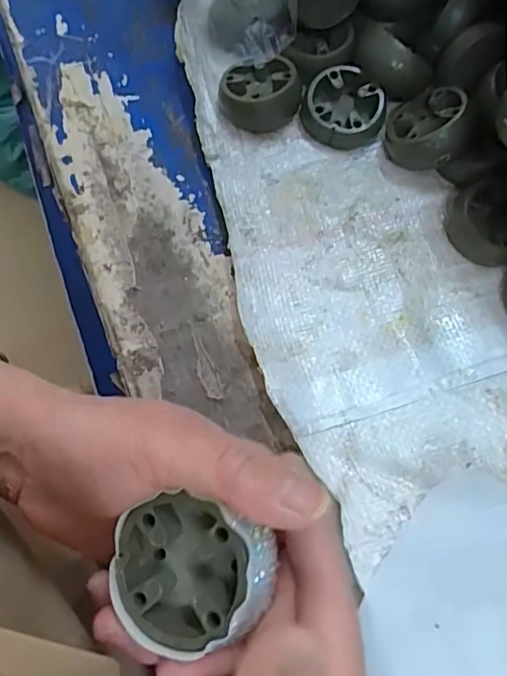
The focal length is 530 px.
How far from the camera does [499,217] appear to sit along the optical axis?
0.31m

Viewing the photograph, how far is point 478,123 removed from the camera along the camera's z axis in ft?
1.06

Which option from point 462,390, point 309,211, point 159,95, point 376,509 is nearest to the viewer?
point 376,509

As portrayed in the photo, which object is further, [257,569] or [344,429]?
[344,429]

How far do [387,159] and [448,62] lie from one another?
6.9 centimetres

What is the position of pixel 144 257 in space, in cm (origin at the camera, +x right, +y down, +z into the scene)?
(-6.6, -4.8, 32.2)

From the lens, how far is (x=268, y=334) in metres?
0.30

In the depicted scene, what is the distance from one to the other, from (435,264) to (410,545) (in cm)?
16.1

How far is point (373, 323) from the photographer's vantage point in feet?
0.99

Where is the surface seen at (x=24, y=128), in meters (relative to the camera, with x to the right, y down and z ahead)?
(-0.207, -0.189, 0.484)

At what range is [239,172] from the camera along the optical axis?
0.34 m

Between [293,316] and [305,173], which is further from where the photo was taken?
[305,173]

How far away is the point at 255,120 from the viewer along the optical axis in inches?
13.70

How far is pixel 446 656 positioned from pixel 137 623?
0.501 feet

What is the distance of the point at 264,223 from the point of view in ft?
1.08

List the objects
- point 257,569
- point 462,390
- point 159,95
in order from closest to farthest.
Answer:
point 257,569, point 462,390, point 159,95

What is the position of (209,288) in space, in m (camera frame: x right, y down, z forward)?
(-0.026, -0.029, 0.314)

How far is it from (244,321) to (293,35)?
7.88 inches

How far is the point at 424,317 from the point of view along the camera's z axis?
0.31 metres

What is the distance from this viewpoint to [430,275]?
1.041 ft

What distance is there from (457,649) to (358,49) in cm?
34.4

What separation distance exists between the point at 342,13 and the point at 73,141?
197 millimetres

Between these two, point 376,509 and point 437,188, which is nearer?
point 376,509
